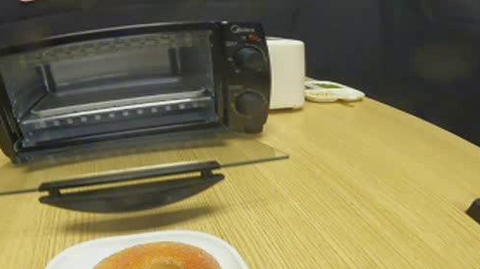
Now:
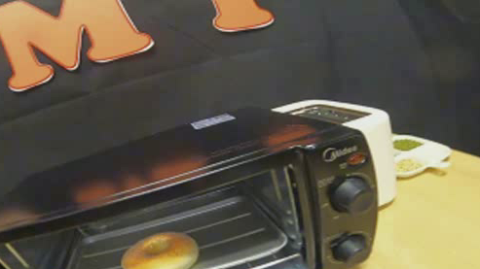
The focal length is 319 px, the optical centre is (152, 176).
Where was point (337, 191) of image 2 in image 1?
[239, 52]
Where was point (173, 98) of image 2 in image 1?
hidden
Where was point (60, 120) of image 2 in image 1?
[53, 30]
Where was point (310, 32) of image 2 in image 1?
out of view
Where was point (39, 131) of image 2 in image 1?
[32, 37]
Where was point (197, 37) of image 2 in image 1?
out of view
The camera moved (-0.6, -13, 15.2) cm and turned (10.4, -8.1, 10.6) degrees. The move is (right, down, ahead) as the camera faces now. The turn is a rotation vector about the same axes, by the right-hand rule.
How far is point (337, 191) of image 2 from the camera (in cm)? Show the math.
In image 1: (239, 52)
Lens distortion: too large to triangulate
Depth by eye ≈ 19.3 cm
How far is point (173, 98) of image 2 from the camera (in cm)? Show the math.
In image 1: hidden, so can't triangulate
Depth by eye ≈ 80.9 cm
